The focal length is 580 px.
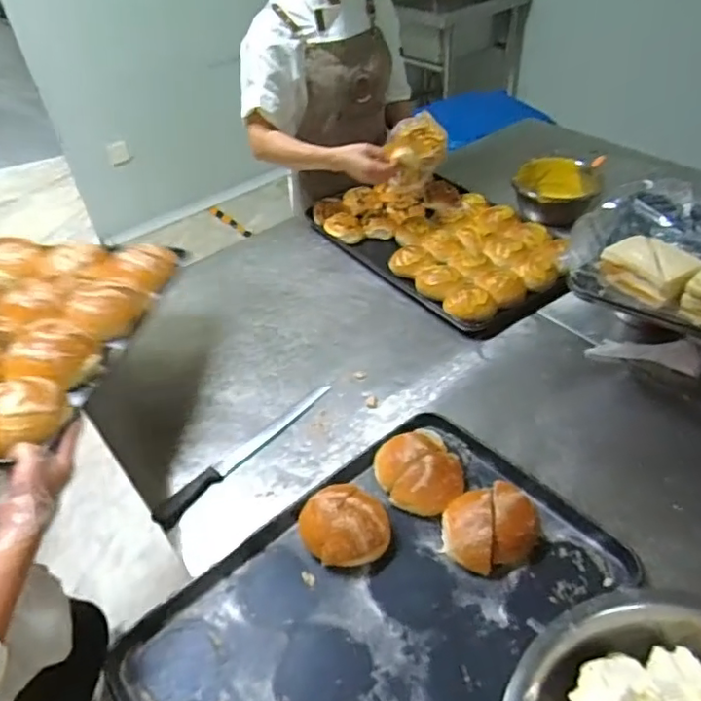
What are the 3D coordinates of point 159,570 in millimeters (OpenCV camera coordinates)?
(-583, 669, 1780)

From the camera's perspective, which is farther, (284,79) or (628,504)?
(284,79)

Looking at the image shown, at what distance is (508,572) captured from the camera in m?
0.795

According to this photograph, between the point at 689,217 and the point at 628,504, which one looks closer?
the point at 628,504

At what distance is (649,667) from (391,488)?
0.383 m

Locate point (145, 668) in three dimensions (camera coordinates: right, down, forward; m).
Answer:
(-0.252, 0.392, 0.719)

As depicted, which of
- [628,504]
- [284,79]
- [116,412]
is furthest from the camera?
[284,79]

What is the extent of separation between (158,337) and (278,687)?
0.670 metres

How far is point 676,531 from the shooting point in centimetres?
85.0

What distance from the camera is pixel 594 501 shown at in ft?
2.938

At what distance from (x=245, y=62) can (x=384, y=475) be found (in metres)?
0.995

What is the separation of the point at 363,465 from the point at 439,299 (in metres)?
0.417

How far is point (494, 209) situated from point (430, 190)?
18.3cm

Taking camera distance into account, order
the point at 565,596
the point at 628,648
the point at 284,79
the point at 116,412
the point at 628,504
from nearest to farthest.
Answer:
1. the point at 628,648
2. the point at 565,596
3. the point at 628,504
4. the point at 116,412
5. the point at 284,79

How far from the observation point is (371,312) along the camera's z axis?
4.036ft

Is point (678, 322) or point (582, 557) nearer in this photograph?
point (582, 557)

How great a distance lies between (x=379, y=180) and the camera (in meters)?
1.277

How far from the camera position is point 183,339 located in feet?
3.744

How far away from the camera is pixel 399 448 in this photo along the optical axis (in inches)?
35.54

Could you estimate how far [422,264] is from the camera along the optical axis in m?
1.257

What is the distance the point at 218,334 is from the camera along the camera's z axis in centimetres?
116.3

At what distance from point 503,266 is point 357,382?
447mm

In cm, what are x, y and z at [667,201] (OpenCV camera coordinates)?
(62.4, -29.4, 115.0)
